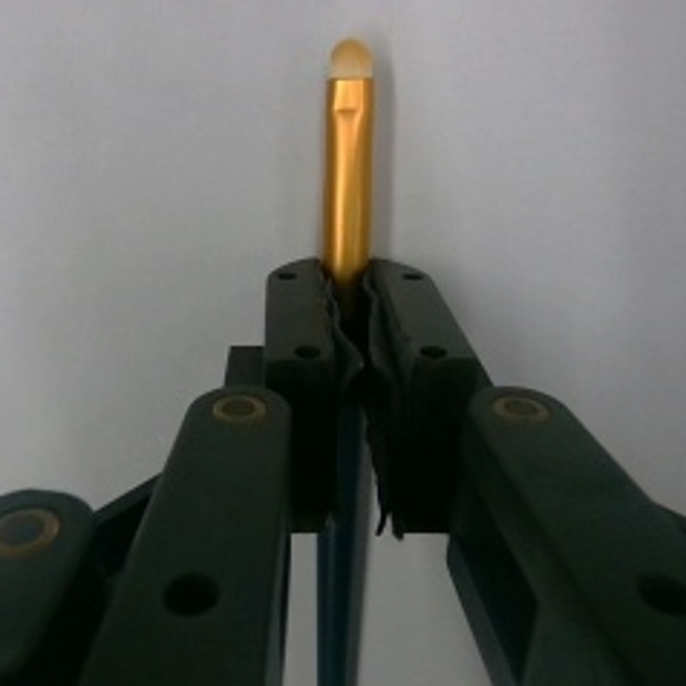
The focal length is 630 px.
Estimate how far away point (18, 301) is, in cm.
11.5
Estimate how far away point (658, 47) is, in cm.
9.1
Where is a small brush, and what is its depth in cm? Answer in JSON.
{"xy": [350, 154], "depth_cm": 9.9}
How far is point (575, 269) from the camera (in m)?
0.10
